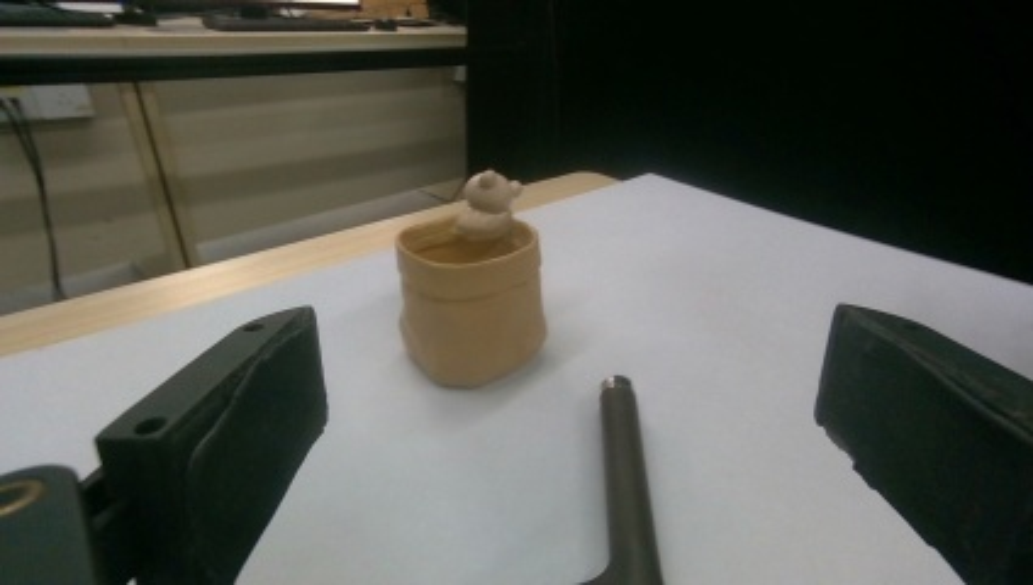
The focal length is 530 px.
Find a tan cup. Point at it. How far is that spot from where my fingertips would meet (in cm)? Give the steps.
Where the fingertips would meet: pixel (562, 327), depth ≈ 11.4 cm
Tan cup: pixel (471, 281), depth ≈ 25.6 cm
Ahead = object depth − fingertip depth = 25.6 − 11.4 = 14.2 cm
Right of the fingertips ≈ -3.2 cm
Down from the fingertips ≈ -1.3 cm
Distance = √(ahead² + right² + down²) = √(14.2² + (-3.2)² + (-1.3)²) = 14.6 cm
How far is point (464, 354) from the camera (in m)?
0.276
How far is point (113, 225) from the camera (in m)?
1.207
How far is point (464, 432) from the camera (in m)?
0.263
